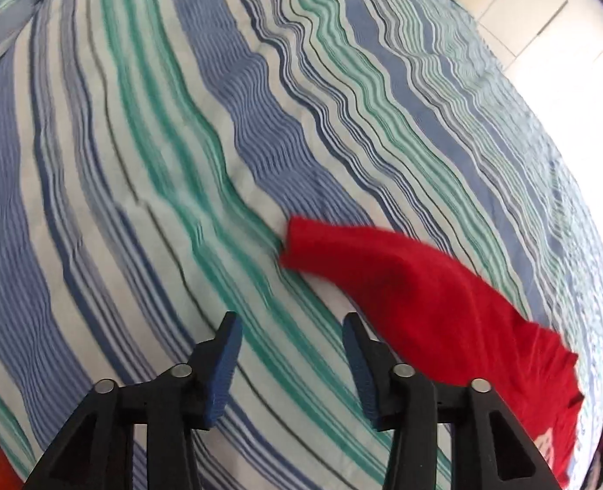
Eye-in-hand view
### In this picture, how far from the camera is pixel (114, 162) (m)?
approx. 0.117 m

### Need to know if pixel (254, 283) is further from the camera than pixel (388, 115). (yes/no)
no

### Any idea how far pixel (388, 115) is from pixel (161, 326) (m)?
approx. 0.231 m

